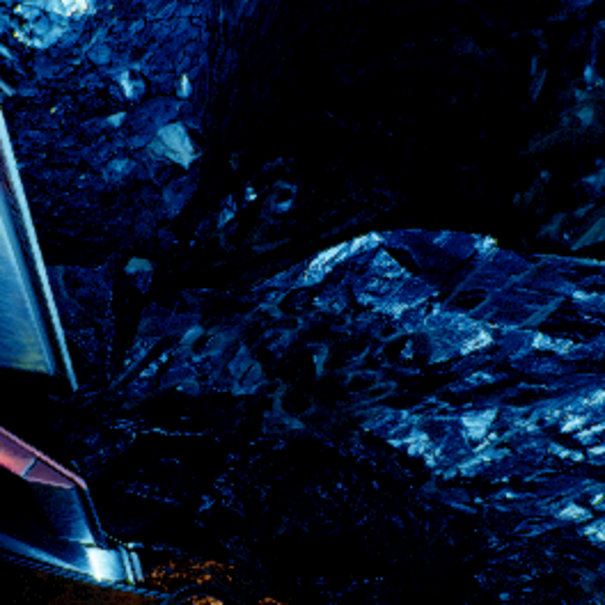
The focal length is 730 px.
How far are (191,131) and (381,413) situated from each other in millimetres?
1909

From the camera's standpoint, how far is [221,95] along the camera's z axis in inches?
108

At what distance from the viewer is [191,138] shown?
2591 mm

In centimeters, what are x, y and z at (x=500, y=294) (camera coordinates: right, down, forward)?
(99, -3, 374)

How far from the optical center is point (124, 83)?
87.7 inches

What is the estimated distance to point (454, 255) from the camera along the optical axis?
3.86 m

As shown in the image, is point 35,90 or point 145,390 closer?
point 35,90

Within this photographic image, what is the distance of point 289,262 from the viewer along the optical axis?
4363mm

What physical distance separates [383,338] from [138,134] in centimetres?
172

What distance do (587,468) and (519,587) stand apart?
405cm

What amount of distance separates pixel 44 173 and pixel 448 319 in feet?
6.76

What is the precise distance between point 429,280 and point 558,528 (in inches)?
57.4

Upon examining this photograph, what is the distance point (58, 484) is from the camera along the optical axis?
4410 mm

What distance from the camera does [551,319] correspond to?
3639mm

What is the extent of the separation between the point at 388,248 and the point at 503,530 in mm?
1796

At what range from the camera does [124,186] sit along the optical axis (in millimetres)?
2793

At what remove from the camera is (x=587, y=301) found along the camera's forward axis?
145 inches

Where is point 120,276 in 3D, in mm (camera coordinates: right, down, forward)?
(-891, -116, 3559)

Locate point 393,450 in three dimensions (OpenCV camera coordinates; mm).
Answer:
(476, 799, 3869)
